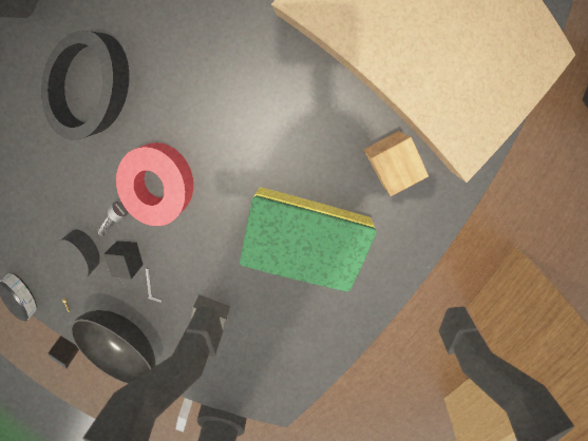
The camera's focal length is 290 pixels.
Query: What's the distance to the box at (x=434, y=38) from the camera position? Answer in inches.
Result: I'd say 5.8 inches.
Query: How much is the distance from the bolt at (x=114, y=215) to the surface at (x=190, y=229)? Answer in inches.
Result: Just about 3.1 inches.
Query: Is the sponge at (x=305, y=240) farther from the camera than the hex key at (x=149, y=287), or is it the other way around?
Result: The hex key, by depth.
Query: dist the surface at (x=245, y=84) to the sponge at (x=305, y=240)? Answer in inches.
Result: My estimate is 5.1 inches.
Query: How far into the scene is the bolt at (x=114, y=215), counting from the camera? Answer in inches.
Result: The camera is 9.3 inches from the bolt at (x=114, y=215).
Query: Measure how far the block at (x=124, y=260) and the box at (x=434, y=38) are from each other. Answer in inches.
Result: Estimated: 12.6 inches.
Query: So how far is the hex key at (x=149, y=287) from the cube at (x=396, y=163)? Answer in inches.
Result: Estimated: 11.1 inches.
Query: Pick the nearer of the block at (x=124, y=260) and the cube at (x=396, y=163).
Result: The cube is nearer.
